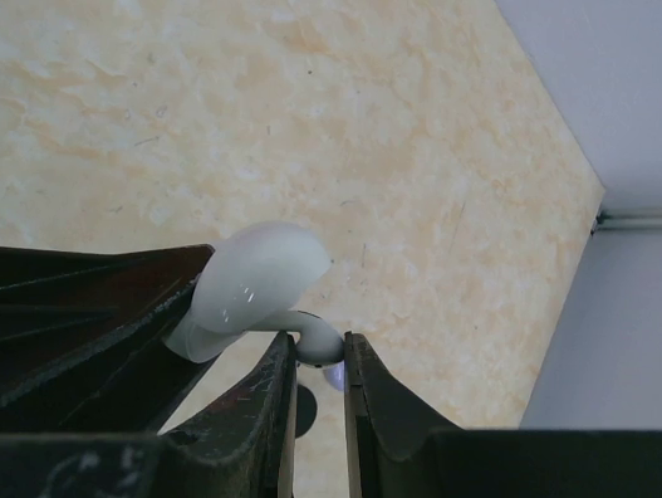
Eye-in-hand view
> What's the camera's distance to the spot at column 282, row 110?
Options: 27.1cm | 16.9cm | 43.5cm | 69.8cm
43.5cm
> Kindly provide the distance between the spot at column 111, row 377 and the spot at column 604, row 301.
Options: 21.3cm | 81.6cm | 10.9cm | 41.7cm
81.6cm
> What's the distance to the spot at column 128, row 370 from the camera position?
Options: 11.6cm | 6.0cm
11.6cm
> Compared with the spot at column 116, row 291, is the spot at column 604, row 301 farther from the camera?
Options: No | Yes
Yes
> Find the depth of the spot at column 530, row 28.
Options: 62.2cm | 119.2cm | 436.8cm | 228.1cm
62.2cm
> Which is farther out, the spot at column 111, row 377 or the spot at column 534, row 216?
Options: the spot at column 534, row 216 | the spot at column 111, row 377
the spot at column 534, row 216
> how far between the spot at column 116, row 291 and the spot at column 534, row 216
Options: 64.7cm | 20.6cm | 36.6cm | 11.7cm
64.7cm
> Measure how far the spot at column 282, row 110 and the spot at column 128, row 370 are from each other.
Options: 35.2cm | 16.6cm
35.2cm
